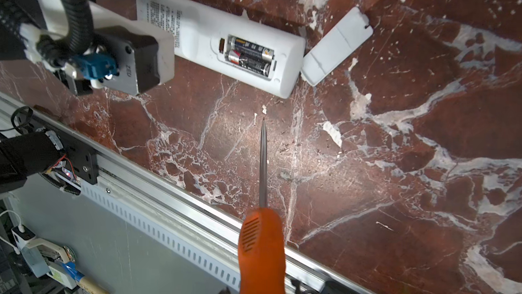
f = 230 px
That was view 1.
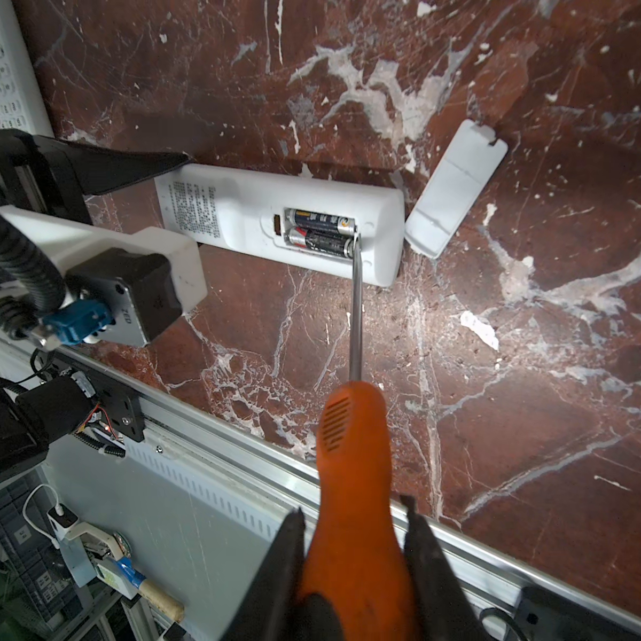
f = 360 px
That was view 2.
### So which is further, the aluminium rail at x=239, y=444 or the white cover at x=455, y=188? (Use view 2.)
The aluminium rail.

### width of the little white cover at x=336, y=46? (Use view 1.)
Roughly 0.025 meters.

